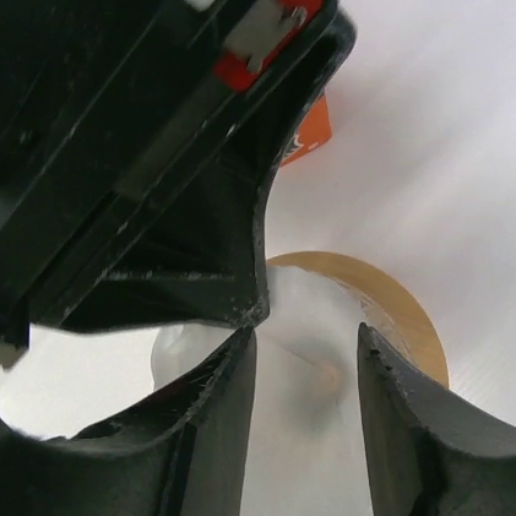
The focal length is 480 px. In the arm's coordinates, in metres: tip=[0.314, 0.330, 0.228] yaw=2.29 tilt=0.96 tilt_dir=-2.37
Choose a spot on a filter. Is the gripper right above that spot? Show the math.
Filter: at (300, 495)
Going straight down, the gripper lands at: (312, 339)
Offset right in the picture ≈ -0.003 m
Offset up in the picture ≈ -0.056 m
Picture right, in the arm's axes = (cos(yaw), sin(yaw)) = (cos(2.29), sin(2.29)) = (-0.659, 0.752)
Picture up, in the arm's axes = (-sin(yaw), cos(yaw)) = (-0.752, -0.659)
Move = offset right × picture right + offset up × picture up = -0.003 × (-0.659, 0.752) + (-0.056) × (-0.752, -0.659) = (0.044, 0.035) m
Goal = tip + move = (0.314, 0.330) + (0.044, 0.035) = (0.358, 0.365) m
Distance to move = √(0.044² + 0.035²) = 0.056 m
Lined up (within 0.02 m)? 0.056 ≥ 0.02, so no
